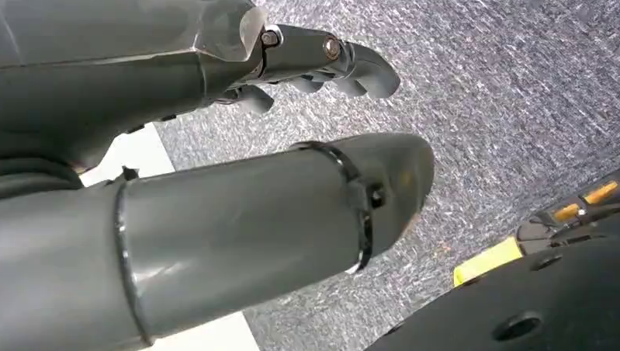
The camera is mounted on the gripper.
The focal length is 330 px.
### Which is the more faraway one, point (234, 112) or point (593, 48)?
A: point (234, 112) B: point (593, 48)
A

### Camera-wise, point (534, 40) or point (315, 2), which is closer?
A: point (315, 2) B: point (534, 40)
B

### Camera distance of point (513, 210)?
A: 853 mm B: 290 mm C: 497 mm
C

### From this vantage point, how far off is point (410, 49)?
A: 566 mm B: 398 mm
A

